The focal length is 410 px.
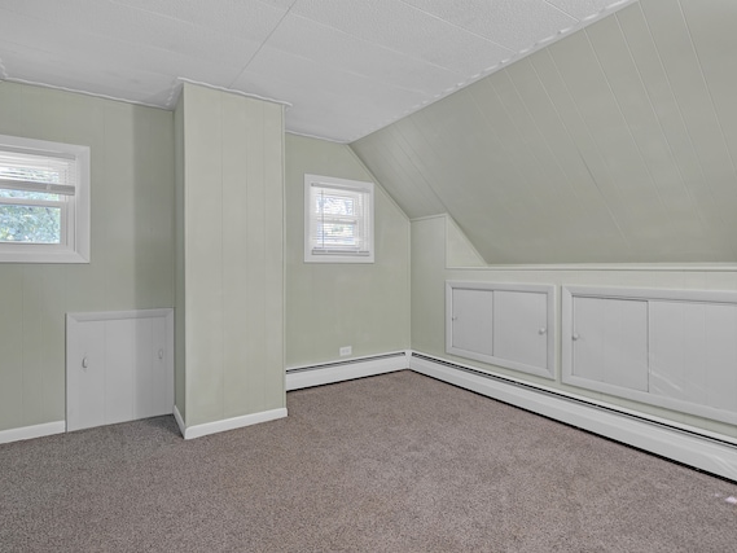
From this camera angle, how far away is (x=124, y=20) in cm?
201

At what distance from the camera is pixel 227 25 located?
2.07m

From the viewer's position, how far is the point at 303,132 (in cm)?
375

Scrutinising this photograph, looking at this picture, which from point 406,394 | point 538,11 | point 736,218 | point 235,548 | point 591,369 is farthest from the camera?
point 406,394

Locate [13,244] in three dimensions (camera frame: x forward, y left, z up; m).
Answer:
(2.65, 2.37, 0.22)

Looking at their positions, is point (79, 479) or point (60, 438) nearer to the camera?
point (79, 479)

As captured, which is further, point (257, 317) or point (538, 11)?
point (257, 317)

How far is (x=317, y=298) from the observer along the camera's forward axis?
3993 mm

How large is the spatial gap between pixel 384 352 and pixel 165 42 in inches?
131

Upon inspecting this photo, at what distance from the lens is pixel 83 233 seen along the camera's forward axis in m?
2.81

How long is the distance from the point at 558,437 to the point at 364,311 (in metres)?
2.13

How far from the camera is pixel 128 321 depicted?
2991 millimetres

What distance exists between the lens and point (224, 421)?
9.28 feet

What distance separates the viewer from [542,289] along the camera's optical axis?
10.9ft

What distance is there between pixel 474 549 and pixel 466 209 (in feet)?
9.18

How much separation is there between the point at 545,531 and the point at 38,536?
220 cm

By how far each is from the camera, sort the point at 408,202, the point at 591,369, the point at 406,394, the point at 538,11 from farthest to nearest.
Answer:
the point at 408,202
the point at 406,394
the point at 591,369
the point at 538,11

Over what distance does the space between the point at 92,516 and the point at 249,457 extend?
2.67 feet

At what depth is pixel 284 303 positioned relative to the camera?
3.08 m

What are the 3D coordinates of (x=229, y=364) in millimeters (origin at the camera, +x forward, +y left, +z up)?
(2863, 987, -626)

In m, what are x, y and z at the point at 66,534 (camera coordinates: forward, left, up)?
(1.73, 1.31, -1.12)

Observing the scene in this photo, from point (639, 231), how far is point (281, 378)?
2759 millimetres
